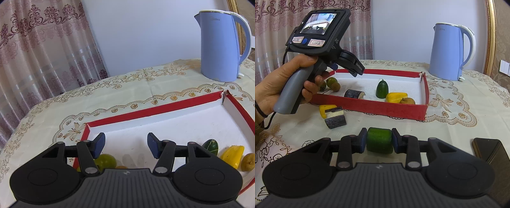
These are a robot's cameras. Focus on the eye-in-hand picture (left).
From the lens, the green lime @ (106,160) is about 164 mm away.
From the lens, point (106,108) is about 336 mm away.
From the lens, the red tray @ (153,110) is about 229 mm away.
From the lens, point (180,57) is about 961 mm away.
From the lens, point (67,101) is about 461 mm away.
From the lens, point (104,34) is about 1014 mm away.
